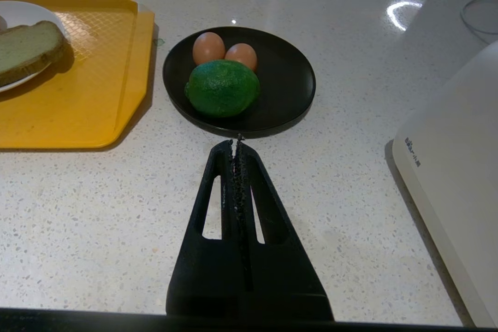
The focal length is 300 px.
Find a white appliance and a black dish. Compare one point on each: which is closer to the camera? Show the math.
White appliance: pixel (452, 161), depth ~ 26.1 cm
Black dish: pixel (290, 78), depth ~ 40.1 cm
Comparison: 26.1 < 40.1
Answer: white appliance
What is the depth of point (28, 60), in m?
0.363
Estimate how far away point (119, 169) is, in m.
0.327
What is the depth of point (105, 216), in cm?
29.8
